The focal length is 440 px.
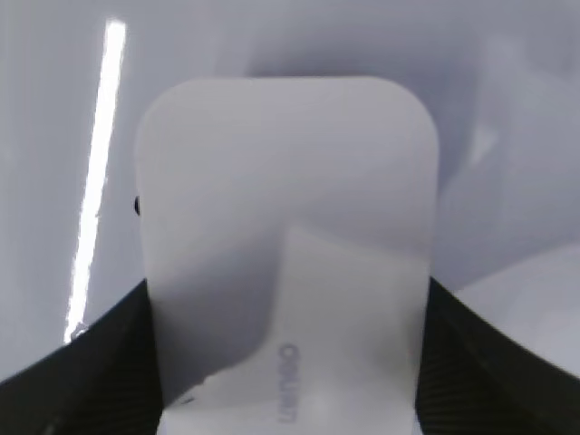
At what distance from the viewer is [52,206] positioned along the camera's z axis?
0.162 m

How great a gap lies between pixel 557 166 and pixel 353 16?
67mm

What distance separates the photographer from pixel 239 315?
0.098 m

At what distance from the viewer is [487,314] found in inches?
5.44

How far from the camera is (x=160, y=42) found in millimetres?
133

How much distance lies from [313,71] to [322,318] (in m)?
0.068

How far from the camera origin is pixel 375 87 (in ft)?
0.284

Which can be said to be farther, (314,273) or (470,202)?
(470,202)

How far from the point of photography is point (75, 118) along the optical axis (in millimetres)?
148

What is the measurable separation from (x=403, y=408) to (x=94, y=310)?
4.87 inches

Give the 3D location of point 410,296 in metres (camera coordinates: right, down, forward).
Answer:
(0.026, 0.021, 0.097)

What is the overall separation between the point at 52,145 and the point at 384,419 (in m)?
0.134

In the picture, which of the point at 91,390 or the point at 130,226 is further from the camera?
the point at 130,226

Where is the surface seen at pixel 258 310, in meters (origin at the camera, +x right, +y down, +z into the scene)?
(-0.007, 0.024, 0.098)

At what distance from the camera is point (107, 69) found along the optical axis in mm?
139

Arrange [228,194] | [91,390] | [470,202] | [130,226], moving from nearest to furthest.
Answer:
[91,390] → [228,194] → [470,202] → [130,226]

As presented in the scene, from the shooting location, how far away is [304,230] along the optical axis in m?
0.093

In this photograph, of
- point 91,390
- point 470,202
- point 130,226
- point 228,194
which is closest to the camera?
point 91,390

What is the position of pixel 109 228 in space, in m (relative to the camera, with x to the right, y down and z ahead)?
(-0.065, 0.010, 0.159)

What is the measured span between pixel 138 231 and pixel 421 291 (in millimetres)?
102

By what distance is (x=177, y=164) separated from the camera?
9.1 cm

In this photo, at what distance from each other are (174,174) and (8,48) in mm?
97

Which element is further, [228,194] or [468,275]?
[468,275]
